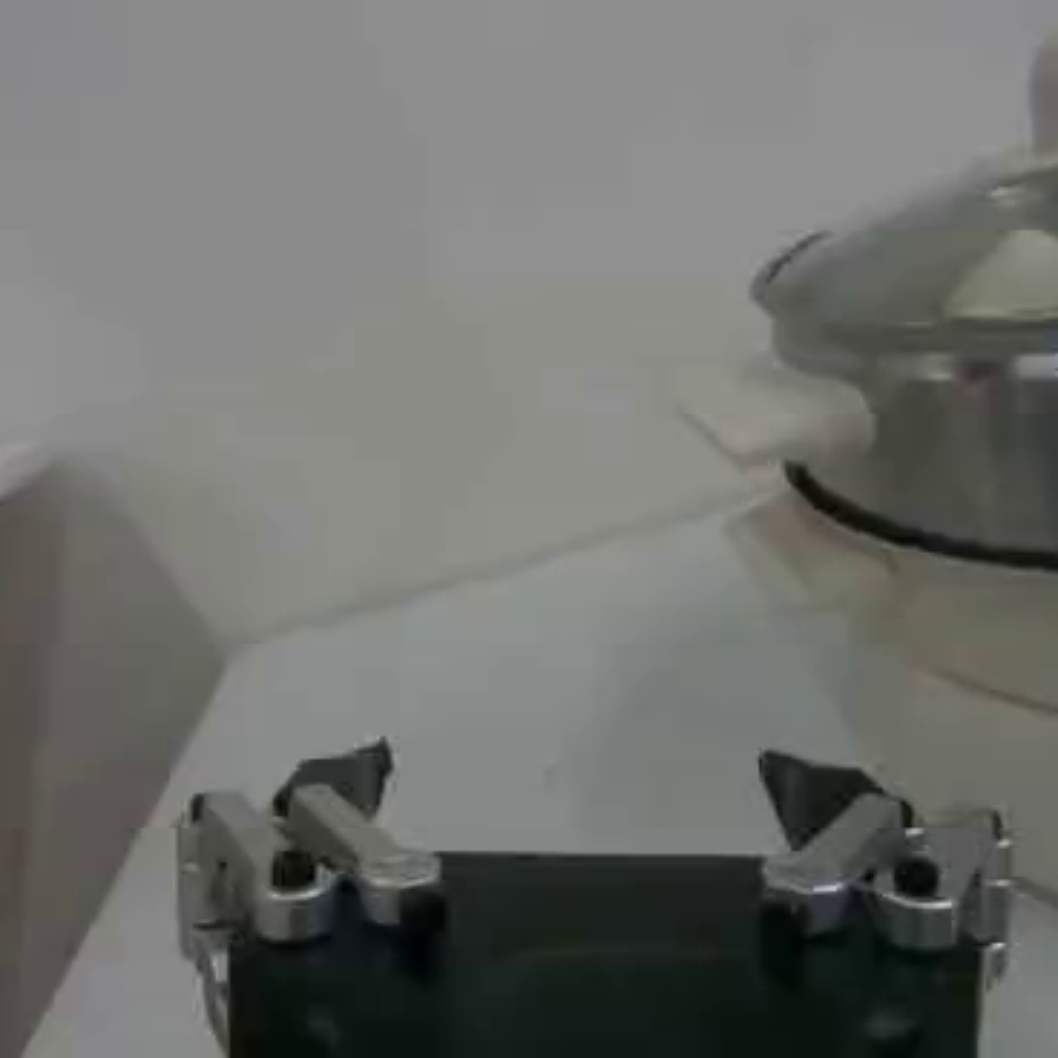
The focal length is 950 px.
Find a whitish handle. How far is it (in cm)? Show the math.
Location: (777, 412)
Edges: (688, 418), (865, 399)
Size in pixels = √((865 − 688)² + (418 − 399)²) = 178 px
True size ≈ 5.9 cm
Depth = focal length × true size / size in pixels = 950 × 5.9 / 178 = 31.5 cm
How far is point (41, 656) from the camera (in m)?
0.785
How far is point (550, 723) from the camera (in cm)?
54.2
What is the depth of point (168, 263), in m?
0.674
